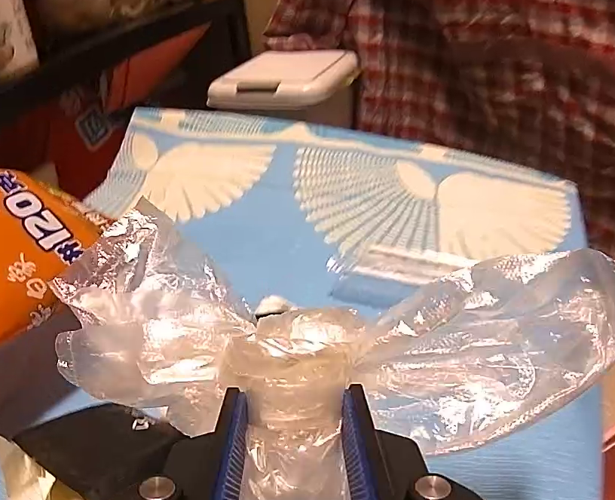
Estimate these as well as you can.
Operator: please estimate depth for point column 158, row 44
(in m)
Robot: 0.598
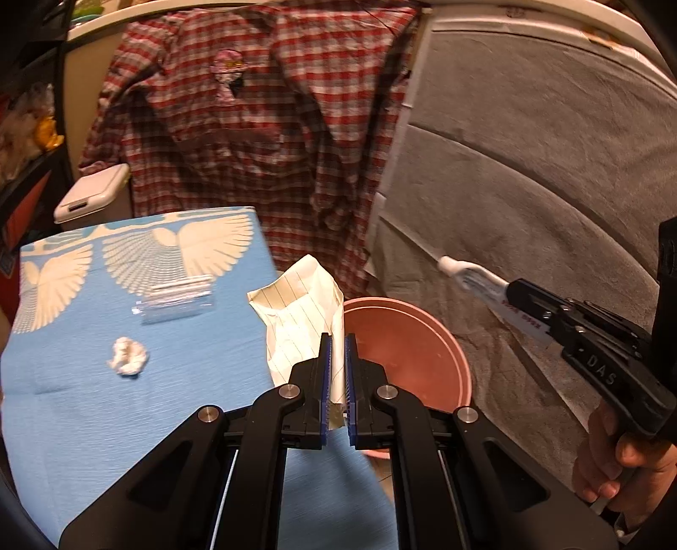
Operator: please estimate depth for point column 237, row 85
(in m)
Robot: 0.448
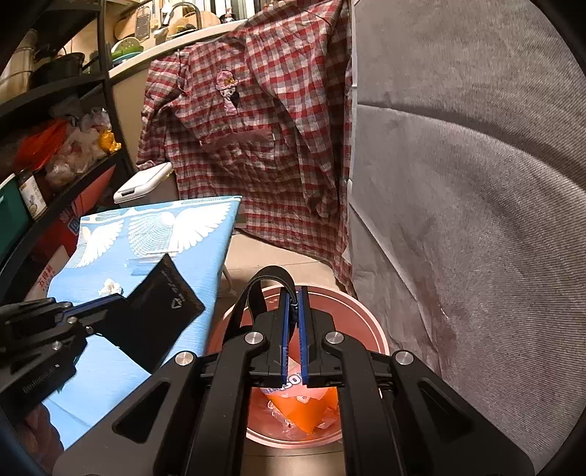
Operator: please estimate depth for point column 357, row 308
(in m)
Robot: 0.314
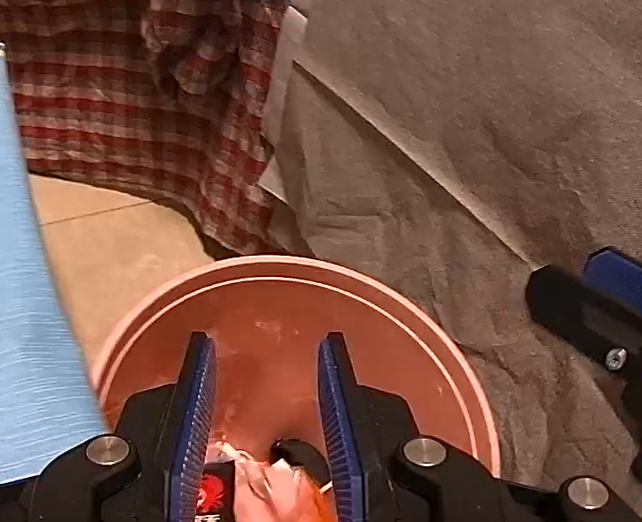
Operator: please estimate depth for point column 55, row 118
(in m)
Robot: 0.632
